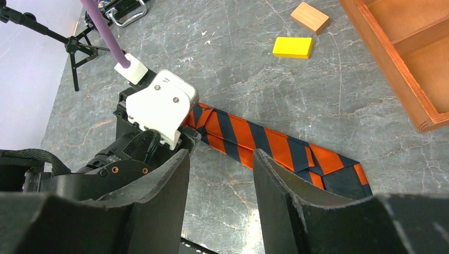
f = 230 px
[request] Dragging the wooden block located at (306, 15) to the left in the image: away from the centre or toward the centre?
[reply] toward the centre
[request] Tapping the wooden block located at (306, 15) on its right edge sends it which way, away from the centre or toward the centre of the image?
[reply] toward the centre
